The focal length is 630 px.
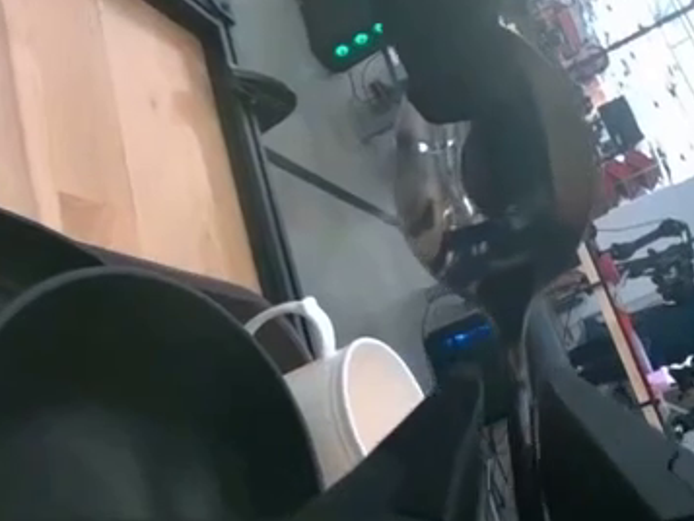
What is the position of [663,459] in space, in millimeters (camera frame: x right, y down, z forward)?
(35, 22, 65)

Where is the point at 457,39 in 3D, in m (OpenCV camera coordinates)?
(0.022, -0.042, 0.121)

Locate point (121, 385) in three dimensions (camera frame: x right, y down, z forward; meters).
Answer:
(-0.084, 0.048, 0.251)

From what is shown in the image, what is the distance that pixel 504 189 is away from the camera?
11.7cm

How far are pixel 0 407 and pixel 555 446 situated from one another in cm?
19.3

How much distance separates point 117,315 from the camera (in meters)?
0.23

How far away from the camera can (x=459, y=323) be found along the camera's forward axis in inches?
118.55

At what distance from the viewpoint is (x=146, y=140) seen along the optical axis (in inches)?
16.43

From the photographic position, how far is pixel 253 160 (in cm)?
48.7

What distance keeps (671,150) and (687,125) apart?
0.17 metres

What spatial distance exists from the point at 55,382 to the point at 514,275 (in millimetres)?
180

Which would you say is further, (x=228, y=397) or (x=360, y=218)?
(x=360, y=218)

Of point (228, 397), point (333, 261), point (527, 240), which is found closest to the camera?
point (527, 240)

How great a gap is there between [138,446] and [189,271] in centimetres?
15.2

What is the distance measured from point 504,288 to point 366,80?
3.77 metres

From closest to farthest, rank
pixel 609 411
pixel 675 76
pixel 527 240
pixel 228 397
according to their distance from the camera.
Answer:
pixel 609 411 → pixel 527 240 → pixel 228 397 → pixel 675 76

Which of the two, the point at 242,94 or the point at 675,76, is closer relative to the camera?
the point at 242,94

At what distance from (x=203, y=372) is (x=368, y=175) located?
10.238 ft

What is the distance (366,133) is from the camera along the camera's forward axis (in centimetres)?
360.4

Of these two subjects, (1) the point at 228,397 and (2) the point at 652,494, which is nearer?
(2) the point at 652,494

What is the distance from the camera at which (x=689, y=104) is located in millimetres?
3525

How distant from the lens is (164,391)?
260mm

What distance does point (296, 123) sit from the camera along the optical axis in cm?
285.4
